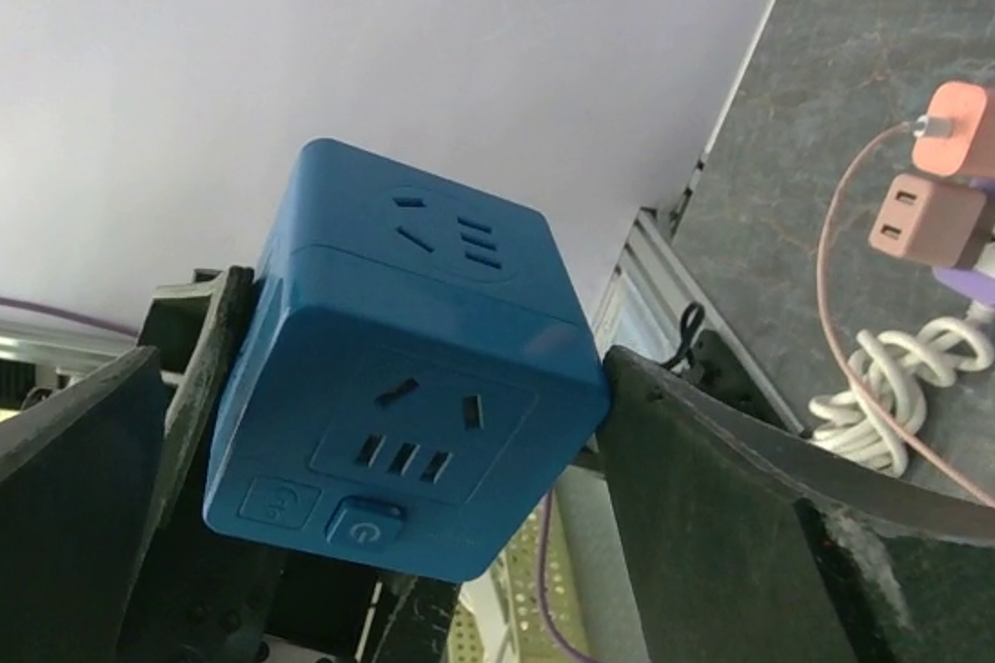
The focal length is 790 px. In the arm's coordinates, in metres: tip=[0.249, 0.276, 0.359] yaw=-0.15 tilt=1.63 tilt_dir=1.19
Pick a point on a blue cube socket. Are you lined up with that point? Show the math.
Blue cube socket: at (414, 402)
Going straight down, the gripper lands at: (378, 361)
Error right in the picture ≈ 0.009 m
Error up in the picture ≈ -0.018 m
Picture right, in the arm's axes = (cos(yaw), sin(yaw)) = (cos(-0.15), sin(-0.15)) = (0.989, -0.149)
Picture up, in the arm's axes = (-sin(yaw), cos(yaw)) = (0.149, 0.989)
Move = error right · picture right + error up · picture up = 0.009 · (0.989, -0.149) + (-0.018) · (0.149, 0.989) = (0.006, -0.019) m
New position = tip + move = (0.249, 0.276) + (0.006, -0.019) = (0.255, 0.257) m
Distance to move = √(0.006² + (-0.019)²) = 0.01992 m
Lined up (within 0.02 m)? 0.01992 < 0.02, so yes
